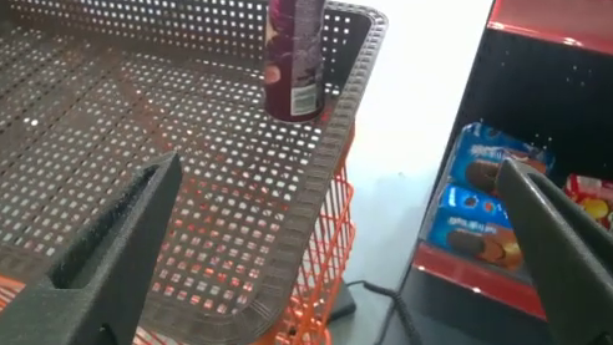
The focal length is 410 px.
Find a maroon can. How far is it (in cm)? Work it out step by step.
Location: (288, 40)
Opposite edges: (266, 41), (321, 43)
Span in the image = √((321 − 266)² + (43 − 41)²) = 55 px
True span ≈ 4.6 cm
Distance = focal length × true span ÷ span in the image = 410 × 4.6 ÷ 55 = 34.3 cm
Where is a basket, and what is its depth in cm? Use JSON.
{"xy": [84, 67], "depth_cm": 48.0}
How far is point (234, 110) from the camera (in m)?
0.426
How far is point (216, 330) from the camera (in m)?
0.238
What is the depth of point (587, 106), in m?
0.560
